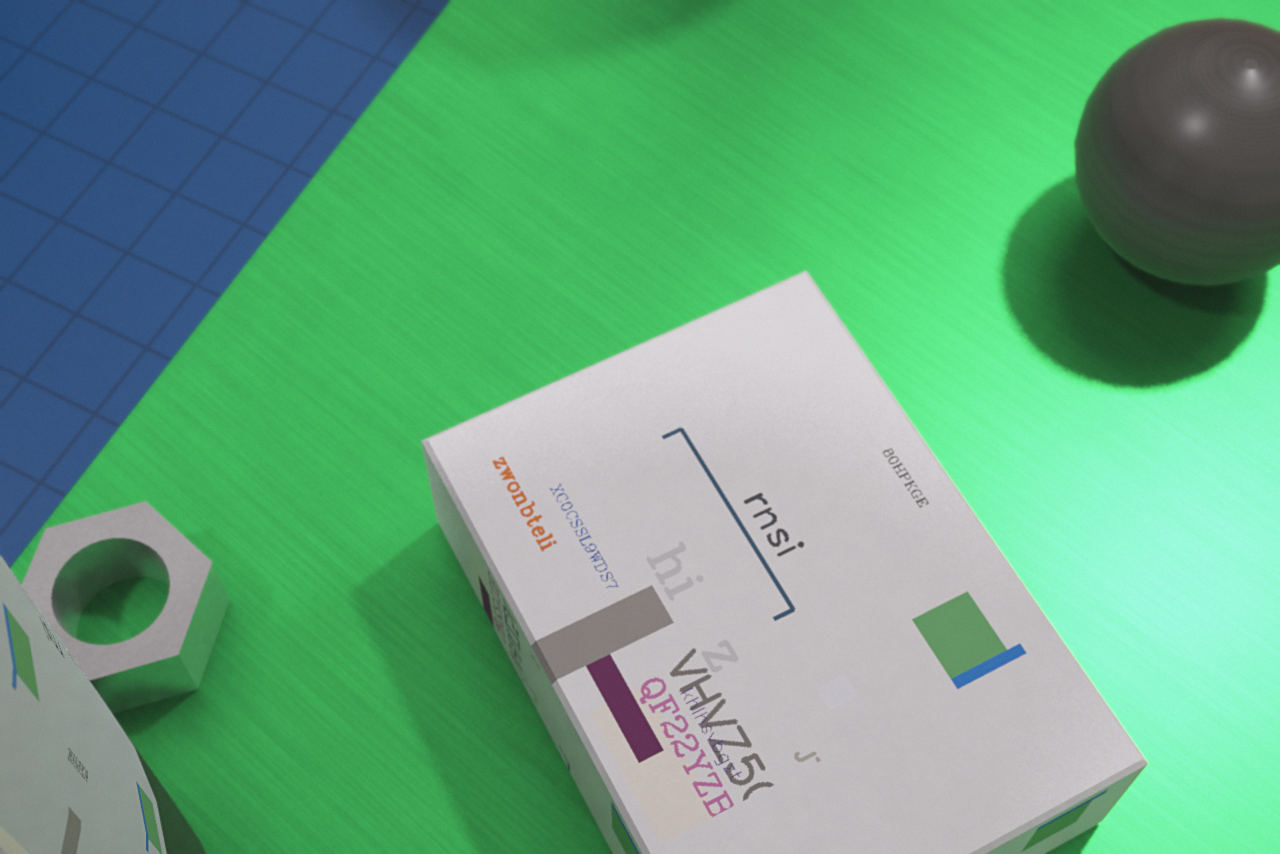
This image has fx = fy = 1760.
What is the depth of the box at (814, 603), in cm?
24.7
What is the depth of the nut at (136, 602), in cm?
25.8
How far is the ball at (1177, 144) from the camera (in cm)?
27.4
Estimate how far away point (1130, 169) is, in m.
0.273
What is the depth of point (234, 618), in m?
0.266
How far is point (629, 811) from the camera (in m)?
0.225
